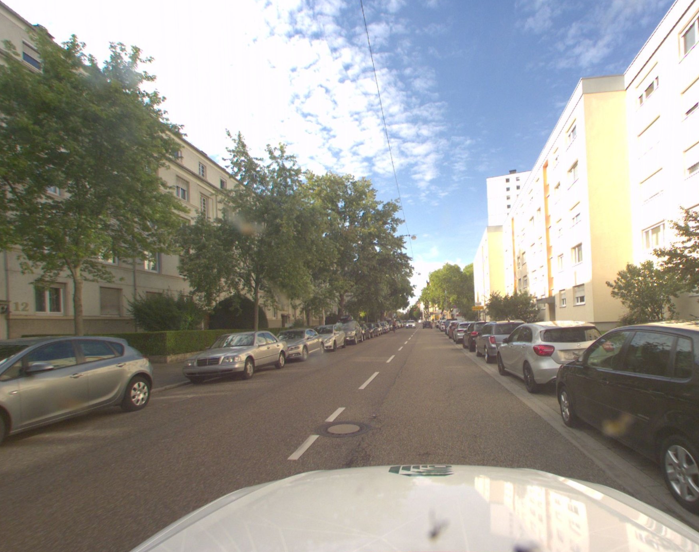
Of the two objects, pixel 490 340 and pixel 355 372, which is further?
pixel 490 340

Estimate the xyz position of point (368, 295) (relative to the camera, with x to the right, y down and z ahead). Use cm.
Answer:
(349, 334, 6460)

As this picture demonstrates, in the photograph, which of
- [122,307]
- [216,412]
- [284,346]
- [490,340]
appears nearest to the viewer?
[216,412]

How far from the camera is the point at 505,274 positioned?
58.1m

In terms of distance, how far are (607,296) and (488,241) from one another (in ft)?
129

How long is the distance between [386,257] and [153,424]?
142ft

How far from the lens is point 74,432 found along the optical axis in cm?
624

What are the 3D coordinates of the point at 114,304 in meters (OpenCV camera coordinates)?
(-13.72, 1.86, 25.79)

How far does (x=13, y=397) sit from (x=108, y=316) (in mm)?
21194

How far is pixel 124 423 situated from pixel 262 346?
6.57 meters

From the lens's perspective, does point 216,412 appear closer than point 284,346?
Yes

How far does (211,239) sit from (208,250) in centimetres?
61

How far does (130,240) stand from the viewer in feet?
49.9

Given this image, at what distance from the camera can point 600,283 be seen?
2148 cm

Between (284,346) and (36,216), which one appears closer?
(36,216)

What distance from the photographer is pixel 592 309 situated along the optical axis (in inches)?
855

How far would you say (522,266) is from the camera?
4373cm

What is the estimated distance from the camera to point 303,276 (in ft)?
80.0

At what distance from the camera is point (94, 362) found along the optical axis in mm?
7241

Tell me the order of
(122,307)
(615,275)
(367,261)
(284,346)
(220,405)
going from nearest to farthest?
(220,405), (284,346), (615,275), (122,307), (367,261)

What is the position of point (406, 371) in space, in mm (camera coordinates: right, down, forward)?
(1784, 2872, 11410)

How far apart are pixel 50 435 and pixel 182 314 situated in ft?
56.8

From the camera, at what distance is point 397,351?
19583 mm
